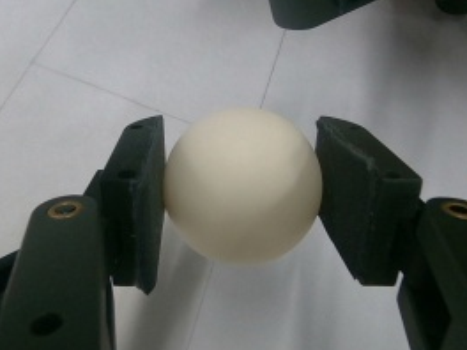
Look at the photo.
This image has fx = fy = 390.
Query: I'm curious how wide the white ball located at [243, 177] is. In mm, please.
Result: 35 mm
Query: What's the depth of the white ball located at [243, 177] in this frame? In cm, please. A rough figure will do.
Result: 8 cm
